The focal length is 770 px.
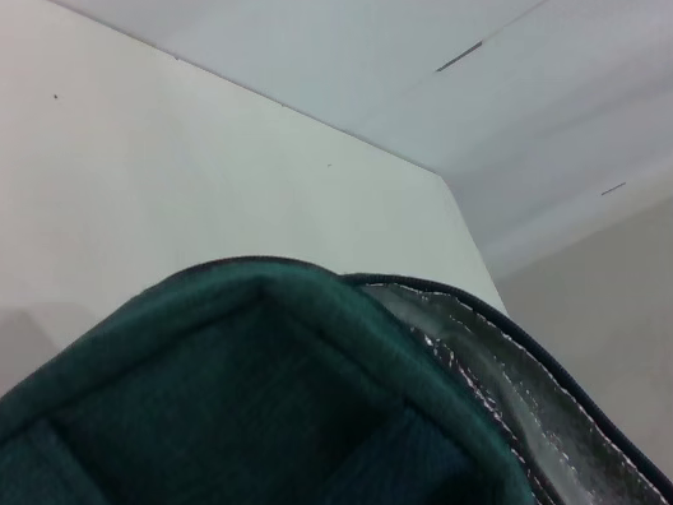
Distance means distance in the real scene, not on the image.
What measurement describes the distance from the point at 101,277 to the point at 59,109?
9.4 centimetres

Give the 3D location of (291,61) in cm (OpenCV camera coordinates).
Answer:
(-3.3, -14.0, 56.8)

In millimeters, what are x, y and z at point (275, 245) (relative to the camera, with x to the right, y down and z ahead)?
(-41, -5, 522)

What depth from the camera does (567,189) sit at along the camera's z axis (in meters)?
1.183

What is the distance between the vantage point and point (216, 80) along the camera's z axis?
0.548 m

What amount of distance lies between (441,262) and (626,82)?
0.286 metres

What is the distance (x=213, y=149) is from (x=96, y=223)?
14.2cm

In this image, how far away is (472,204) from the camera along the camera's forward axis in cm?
108.6

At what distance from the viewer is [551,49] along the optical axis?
70.7cm

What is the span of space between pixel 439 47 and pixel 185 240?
300 millimetres

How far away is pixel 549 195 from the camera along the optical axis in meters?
1.186

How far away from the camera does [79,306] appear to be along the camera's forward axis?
1.137 feet

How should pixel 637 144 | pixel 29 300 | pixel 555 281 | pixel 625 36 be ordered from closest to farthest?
pixel 29 300 → pixel 625 36 → pixel 637 144 → pixel 555 281

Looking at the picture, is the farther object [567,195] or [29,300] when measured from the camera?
[567,195]

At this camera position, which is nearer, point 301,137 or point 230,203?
point 230,203

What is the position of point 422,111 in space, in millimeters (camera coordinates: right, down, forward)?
(81, -133, 735)

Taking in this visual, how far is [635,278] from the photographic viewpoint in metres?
1.536

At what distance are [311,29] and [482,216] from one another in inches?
26.12

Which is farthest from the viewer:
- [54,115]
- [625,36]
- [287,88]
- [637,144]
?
[637,144]

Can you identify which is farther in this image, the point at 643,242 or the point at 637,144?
the point at 643,242

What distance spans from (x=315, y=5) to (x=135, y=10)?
0.121 meters

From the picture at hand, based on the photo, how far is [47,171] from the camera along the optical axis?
1.205 ft

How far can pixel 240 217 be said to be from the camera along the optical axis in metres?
0.498
